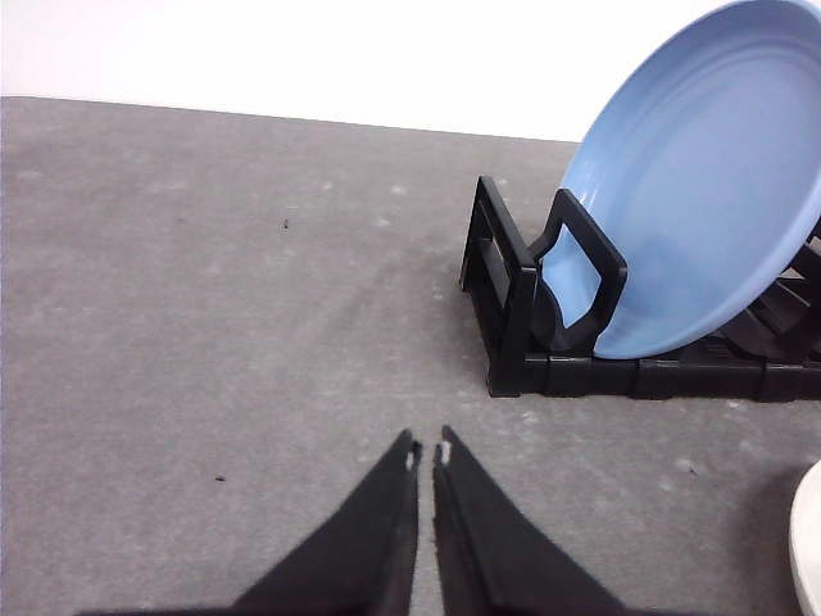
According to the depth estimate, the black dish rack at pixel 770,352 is 33.2 cm from the camera.
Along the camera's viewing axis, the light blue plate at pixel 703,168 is 32.2 cm out.
